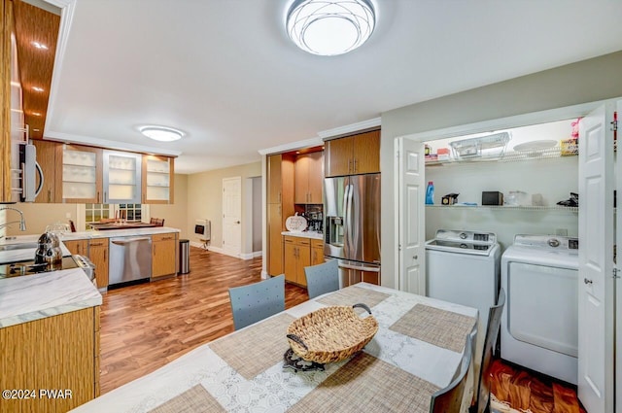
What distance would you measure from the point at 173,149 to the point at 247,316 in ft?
13.5

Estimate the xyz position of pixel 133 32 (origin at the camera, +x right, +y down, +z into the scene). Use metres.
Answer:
(-1.03, -1.01, 1.49)

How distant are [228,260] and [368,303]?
5117 millimetres

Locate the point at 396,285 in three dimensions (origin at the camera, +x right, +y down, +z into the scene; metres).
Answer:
(0.89, 0.83, 2.68)

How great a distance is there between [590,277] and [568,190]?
4.49ft

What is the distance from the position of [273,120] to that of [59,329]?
8.37 ft

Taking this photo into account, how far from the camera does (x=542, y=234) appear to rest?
2.67m

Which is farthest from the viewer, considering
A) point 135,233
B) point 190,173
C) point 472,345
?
point 190,173

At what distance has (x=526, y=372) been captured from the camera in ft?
7.05

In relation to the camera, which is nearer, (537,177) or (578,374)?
(578,374)

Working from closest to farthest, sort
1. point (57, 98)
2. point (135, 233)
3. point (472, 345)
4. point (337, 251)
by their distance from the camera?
point (472, 345)
point (57, 98)
point (337, 251)
point (135, 233)

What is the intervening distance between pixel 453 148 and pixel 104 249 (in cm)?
525

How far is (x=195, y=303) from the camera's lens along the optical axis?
3.54 meters

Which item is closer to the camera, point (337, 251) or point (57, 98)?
point (57, 98)

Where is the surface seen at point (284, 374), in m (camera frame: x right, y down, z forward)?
(-0.10, 0.63, 0.95)

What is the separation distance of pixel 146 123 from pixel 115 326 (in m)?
2.39

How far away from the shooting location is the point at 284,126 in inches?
131

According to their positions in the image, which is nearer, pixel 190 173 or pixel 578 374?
pixel 578 374

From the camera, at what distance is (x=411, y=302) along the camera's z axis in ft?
5.54

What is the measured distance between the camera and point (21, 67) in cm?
176

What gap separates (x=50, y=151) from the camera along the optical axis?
3.69 m

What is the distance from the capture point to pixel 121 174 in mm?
4402

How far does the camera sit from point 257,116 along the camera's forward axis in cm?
290
